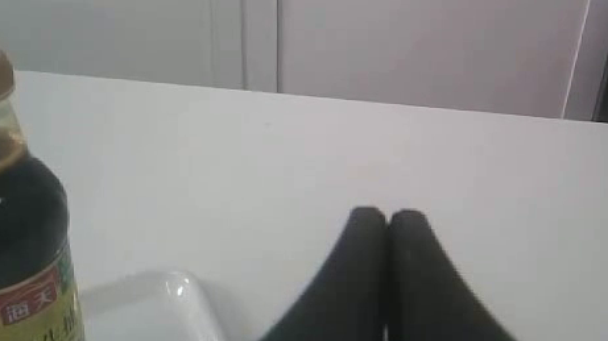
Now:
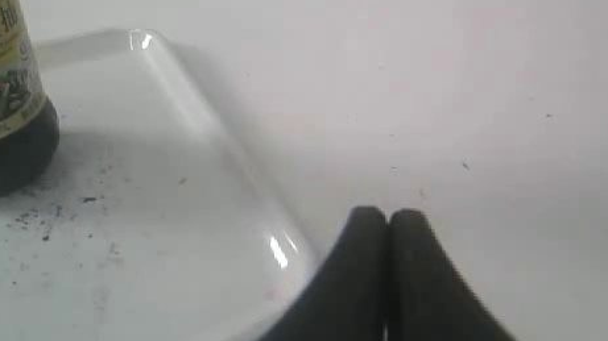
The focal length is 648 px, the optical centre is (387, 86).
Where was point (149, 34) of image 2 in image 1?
[185, 278]
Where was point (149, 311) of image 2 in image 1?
out of view
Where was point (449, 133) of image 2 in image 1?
out of view
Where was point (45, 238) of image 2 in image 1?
out of view
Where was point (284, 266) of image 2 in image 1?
out of view
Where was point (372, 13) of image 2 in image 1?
hidden
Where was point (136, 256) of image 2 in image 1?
out of view
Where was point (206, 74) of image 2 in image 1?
[234, 318]
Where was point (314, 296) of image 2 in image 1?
on the gripper
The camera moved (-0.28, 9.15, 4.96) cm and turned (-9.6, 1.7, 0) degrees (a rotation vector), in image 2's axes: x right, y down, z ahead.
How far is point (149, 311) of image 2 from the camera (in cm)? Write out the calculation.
Match in image 1: out of view, so can't triangulate
Depth by eye ≈ 27.8 cm
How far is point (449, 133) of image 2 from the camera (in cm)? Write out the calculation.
Match in image 1: out of view, so can't triangulate
Depth by eye ≈ 39.1 cm
